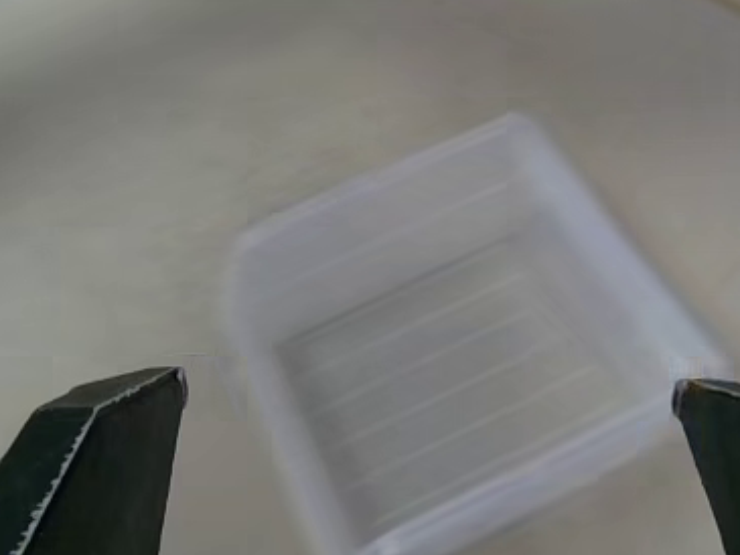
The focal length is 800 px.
Prompt: What is the distance between the camera and pixel (426, 355) (m)? A rough figure will do.
Response: Approximately 0.25 metres

Prompt: How much distance separates the camera from pixel (301, 314) (m)? A rough figure will do.
Response: Approximately 0.26 metres

Prompt: Give me the depth of pixel (738, 440). (in m) A rough figure will do.
Response: Approximately 0.09 metres

Prompt: how far pixel (301, 314) from pixel (282, 398)
(in m) A rough figure will do.
Response: Approximately 0.03 metres

Prompt: How far off is pixel (686, 389) from whoever took this picture (m)? A rough figure will do.
Response: Approximately 0.10 metres

Prompt: In this picture, how far from the camera is pixel (282, 398) (m)? A rough figure will do.
Response: Approximately 0.24 metres

